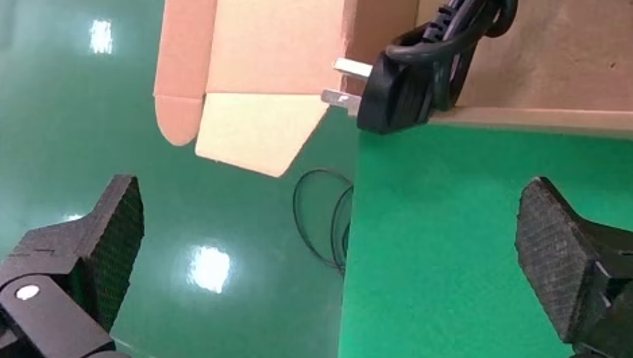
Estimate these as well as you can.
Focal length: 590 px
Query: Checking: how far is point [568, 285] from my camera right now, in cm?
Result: Around 13.1 cm.
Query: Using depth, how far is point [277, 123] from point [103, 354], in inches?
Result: That's roughly 10.5 in.
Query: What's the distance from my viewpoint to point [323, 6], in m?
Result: Looks like 0.340 m.
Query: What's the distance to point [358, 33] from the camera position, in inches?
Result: About 11.2 in from the camera.
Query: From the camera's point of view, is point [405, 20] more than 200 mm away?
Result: Yep
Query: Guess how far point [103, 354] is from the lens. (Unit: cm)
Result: 8.9 cm.
